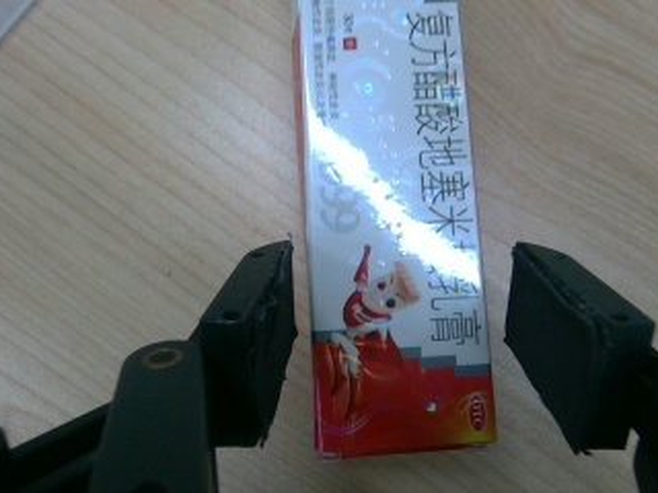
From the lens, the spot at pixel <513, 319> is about 9.3 centimeters away.
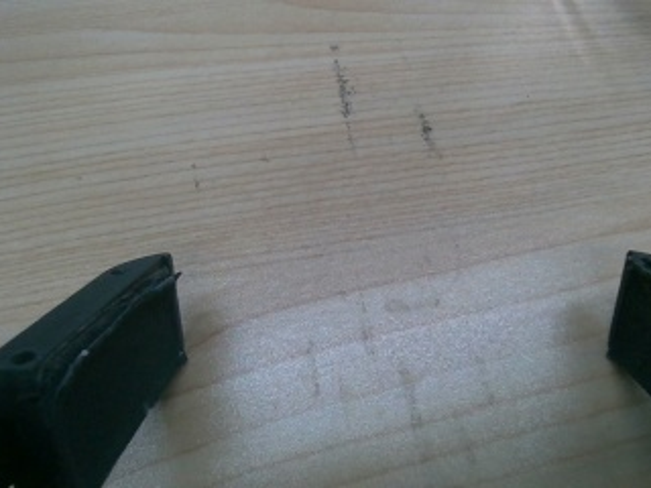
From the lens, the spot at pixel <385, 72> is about 13.3 centimeters away.
